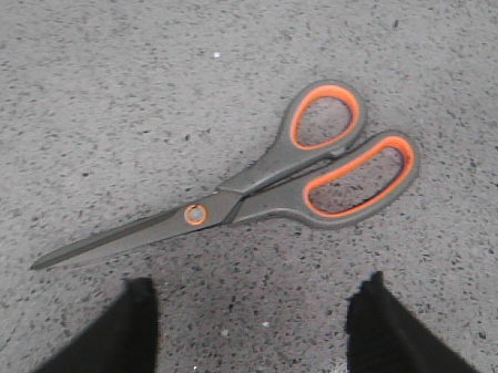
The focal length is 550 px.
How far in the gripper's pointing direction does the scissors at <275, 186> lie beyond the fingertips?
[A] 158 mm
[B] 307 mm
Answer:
A
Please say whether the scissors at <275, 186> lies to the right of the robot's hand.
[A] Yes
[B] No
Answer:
A
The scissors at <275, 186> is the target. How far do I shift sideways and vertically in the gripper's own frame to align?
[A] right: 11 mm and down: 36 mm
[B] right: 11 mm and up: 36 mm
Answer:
A
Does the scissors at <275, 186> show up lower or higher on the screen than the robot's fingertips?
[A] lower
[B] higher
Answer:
B
